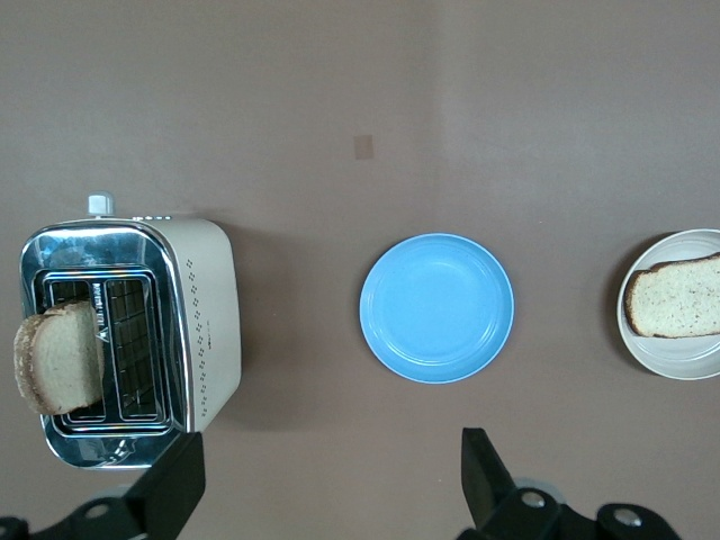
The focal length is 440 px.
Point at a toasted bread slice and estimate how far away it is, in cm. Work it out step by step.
Pixel: (59, 351)
Edges: (48, 310), (68, 411)
Size in the image = sqrt((68 - 48)**2 + (411 - 310)**2) = 103 px
Real size ~ 9.6 cm
Distance = focal length * real size / size in the image = 440 * 9.6 / 103 = 41.0 cm
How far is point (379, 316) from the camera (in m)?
0.58
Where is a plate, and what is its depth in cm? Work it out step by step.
Pixel: (435, 297)
Edges: (360, 308), (513, 308)
Size in the image = 513 - 360 = 153 px
Real size ~ 19.7 cm
Distance = focal length * real size / size in the image = 440 * 19.7 / 153 = 56.7 cm
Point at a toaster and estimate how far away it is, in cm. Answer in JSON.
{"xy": [155, 275], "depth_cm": 40.2}
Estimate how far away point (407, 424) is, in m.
0.61
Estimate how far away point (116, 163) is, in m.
0.57
